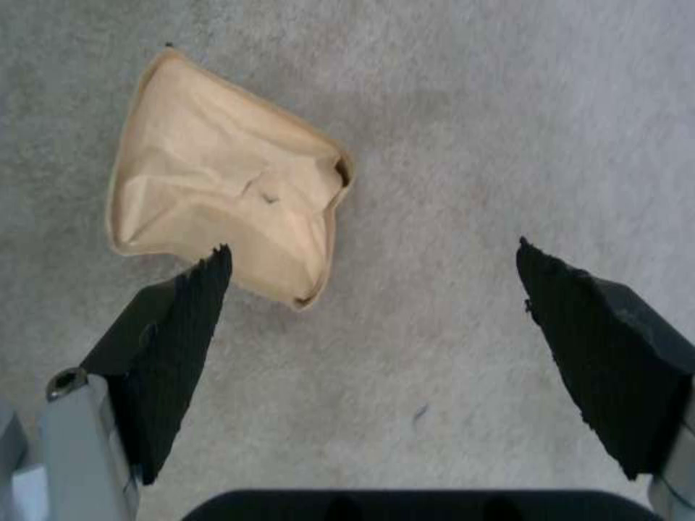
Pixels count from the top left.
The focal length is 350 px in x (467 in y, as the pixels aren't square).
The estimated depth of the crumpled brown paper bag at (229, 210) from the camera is 0.198 m.
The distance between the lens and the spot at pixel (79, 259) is 0.236 m.
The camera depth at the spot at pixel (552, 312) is 0.104 m.
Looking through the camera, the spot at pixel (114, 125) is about 0.250 m away.
